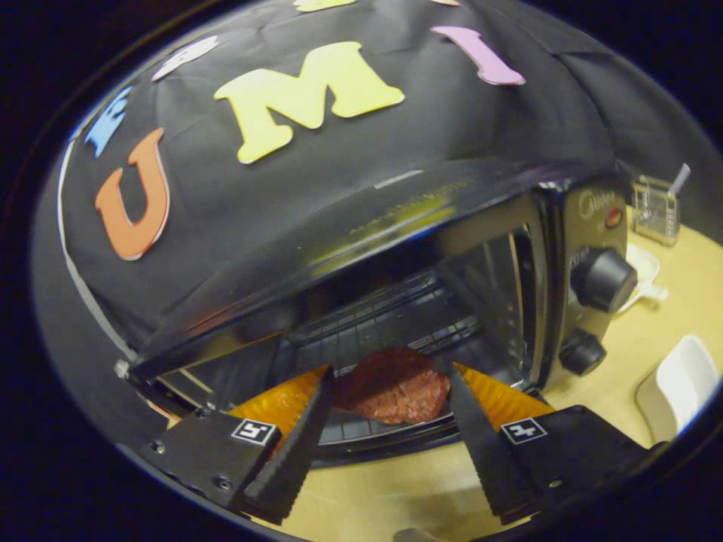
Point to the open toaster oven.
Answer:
(431,300)

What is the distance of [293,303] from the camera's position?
6.8 cm

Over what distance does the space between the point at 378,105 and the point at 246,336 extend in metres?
0.51

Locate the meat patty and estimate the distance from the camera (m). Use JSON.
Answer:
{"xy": [393, 392], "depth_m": 0.153}

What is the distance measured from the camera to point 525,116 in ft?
1.22

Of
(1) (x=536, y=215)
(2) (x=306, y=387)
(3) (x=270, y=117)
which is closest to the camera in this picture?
(1) (x=536, y=215)

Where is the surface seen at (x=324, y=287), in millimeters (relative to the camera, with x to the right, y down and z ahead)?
(-10, 5, 67)

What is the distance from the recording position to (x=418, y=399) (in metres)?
0.14

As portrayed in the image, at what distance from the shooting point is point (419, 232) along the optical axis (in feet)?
0.20

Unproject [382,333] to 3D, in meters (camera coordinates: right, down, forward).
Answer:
(0.022, 0.075, 0.249)

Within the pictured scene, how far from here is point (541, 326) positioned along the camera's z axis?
94 millimetres

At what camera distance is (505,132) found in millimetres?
396

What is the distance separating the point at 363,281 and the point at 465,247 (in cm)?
3.1

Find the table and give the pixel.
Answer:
[657, 330]

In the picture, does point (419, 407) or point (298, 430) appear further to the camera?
point (419, 407)

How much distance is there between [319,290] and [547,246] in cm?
8.1

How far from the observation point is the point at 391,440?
0.14m

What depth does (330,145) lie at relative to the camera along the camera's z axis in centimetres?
40.0

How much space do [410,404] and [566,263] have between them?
0.14m

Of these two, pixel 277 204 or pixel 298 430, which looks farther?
pixel 277 204
